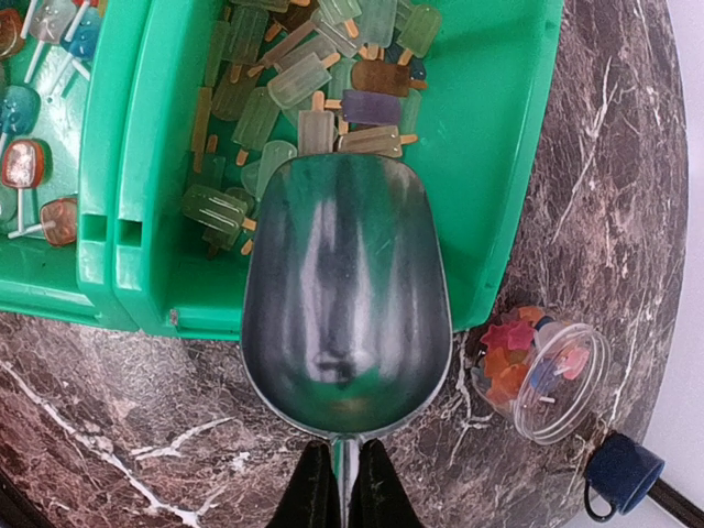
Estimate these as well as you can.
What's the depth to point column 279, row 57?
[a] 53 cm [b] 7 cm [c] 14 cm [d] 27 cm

c

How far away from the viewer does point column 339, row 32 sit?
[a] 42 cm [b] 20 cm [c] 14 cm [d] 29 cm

c

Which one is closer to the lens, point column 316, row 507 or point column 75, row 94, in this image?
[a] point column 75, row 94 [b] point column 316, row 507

b

